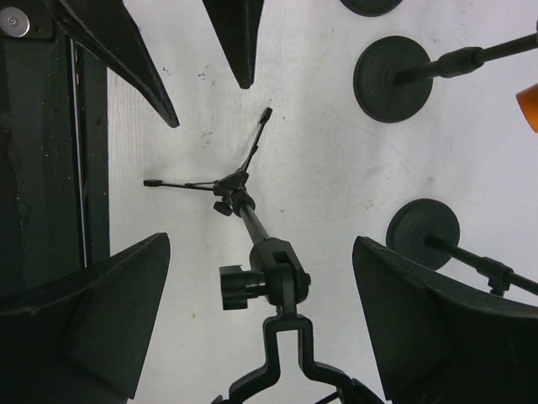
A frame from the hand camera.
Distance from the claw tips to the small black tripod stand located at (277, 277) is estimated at 1.1 inches.
